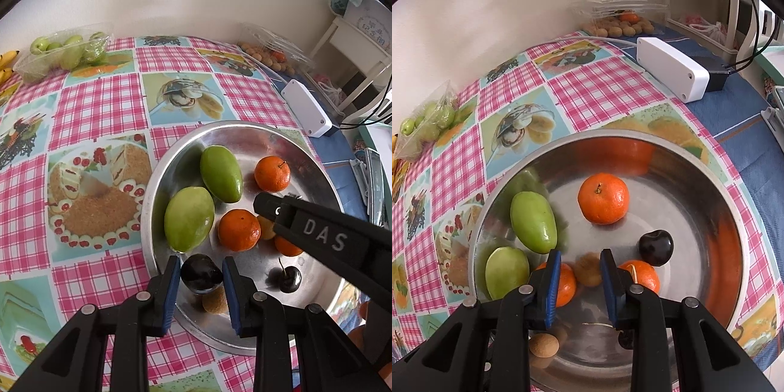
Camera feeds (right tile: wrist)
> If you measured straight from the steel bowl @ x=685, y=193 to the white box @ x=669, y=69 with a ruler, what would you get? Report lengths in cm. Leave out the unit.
15.8
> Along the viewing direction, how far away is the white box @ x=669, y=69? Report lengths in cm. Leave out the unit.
17.2
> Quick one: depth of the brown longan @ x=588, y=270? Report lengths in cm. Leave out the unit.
12.1
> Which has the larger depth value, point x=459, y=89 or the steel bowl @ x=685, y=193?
point x=459, y=89
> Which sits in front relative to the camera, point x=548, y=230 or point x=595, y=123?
point x=548, y=230
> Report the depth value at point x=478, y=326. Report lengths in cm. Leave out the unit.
4.9
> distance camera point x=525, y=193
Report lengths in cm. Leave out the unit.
14.8
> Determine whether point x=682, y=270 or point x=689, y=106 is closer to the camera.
point x=682, y=270
